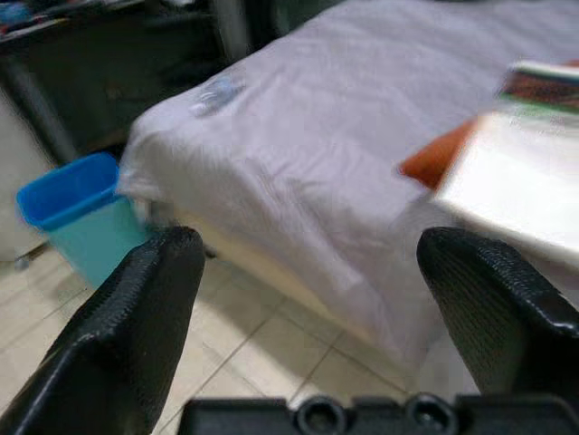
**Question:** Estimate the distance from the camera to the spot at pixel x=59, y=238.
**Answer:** About 92.6 centimeters

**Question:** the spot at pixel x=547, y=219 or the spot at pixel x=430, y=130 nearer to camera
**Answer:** The spot at pixel x=547, y=219

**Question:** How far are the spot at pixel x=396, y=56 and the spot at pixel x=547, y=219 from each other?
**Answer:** About 71.3 centimeters

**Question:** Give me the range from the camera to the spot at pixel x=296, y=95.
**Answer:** About 80.9 centimeters

